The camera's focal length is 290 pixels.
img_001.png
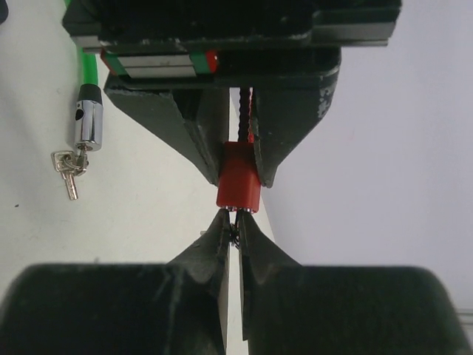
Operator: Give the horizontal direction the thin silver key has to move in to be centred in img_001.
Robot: Right.
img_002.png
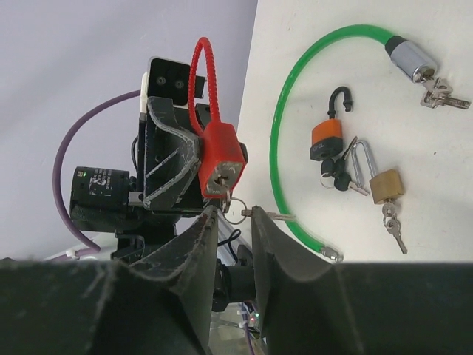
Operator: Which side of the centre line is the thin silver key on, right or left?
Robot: Right.
